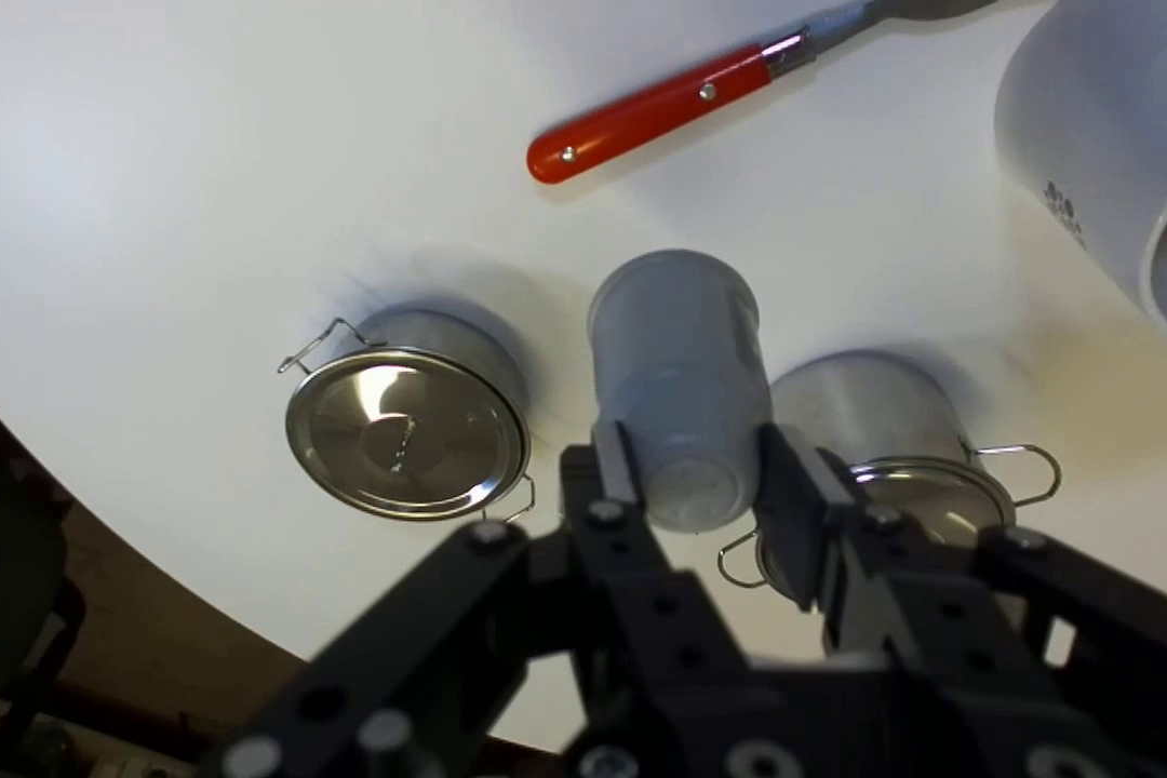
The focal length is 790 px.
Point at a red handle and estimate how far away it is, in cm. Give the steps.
Position in the image: (654, 111)
Opposite edges: (528, 168), (765, 62)
Apparent span = sqrt((765 - 528)**2 + (168 - 62)**2) = 260 px
Physical span ~ 8.5 cm
Depth = focal length * physical span / apparent span = 790 * 8.5 / 260 = 25.8 cm
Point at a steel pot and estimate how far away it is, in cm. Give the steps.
Position in the image: (408, 436)
Opposite edges: (286, 414), (523, 414)
Apparent span = 523 - 286 = 237 px
Physical span ~ 9.8 cm
Depth = focal length * physical span / apparent span = 790 * 9.8 / 237 = 32.7 cm
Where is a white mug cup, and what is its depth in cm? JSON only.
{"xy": [1119, 84], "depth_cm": 21.2}
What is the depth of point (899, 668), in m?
0.097
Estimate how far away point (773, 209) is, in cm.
30.2
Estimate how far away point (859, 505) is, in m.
0.133
